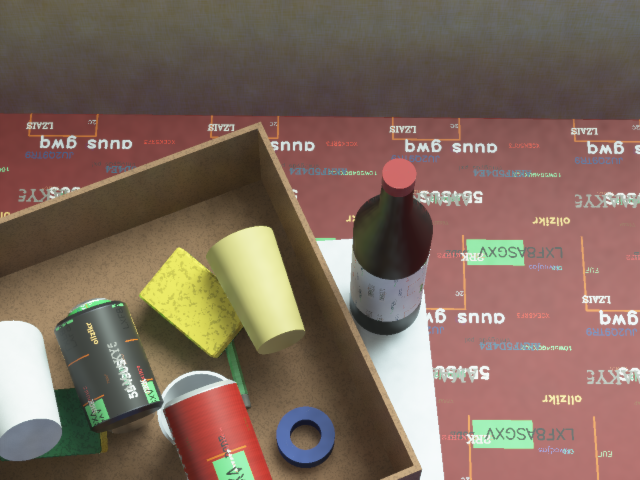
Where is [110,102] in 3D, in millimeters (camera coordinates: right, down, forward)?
(-270, -177, 1927)

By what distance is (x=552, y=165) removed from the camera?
65.29 inches

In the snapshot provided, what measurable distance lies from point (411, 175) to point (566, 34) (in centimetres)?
53.4

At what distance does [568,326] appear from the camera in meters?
1.579

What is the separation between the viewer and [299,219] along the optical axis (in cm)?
149.9

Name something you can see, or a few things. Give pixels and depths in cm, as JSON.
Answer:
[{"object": "bottle", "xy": [390, 254], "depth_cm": 139.6}]

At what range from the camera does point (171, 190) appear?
1.582 metres

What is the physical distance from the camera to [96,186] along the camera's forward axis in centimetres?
151.2

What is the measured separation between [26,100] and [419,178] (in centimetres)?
57.0

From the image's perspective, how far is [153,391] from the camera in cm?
141.5

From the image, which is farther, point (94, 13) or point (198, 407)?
point (94, 13)

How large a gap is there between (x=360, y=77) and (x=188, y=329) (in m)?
0.483

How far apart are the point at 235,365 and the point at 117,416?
0.616 ft

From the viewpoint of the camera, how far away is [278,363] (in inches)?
61.33

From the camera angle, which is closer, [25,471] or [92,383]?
[92,383]

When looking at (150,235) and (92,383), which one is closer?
(92,383)

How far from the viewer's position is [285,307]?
1471 mm

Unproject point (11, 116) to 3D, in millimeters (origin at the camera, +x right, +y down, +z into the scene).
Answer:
(-347, -139, 1682)
